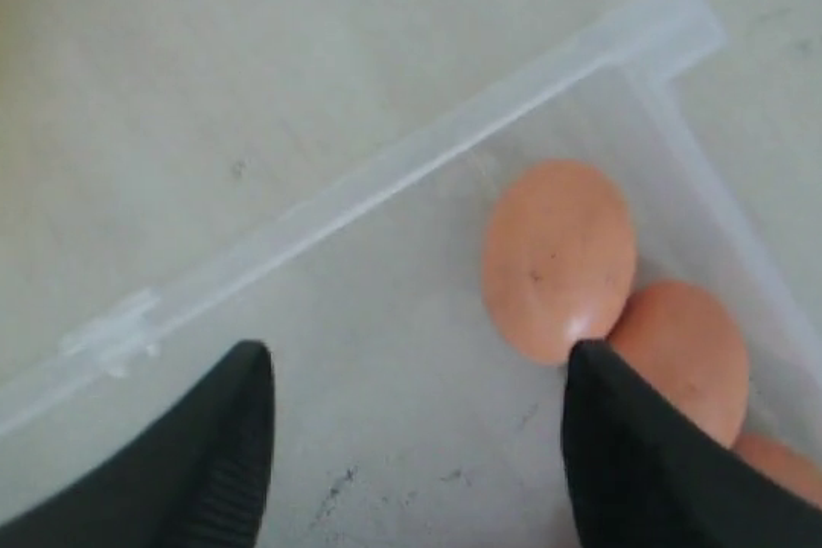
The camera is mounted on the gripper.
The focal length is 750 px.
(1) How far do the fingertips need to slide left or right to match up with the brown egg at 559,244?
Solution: Roughly 3.5 centimeters right for the brown egg at 559,244.
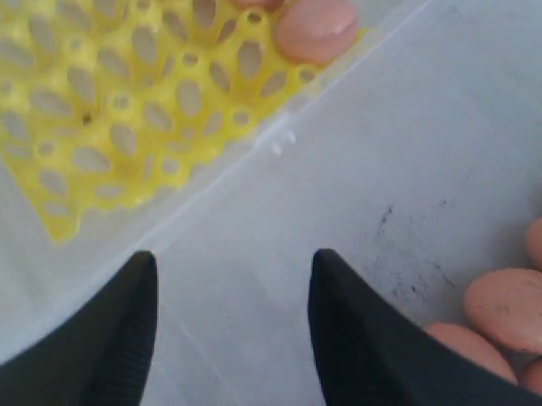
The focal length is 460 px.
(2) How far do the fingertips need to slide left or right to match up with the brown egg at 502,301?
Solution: Roughly 13.8 centimeters right for the brown egg at 502,301.
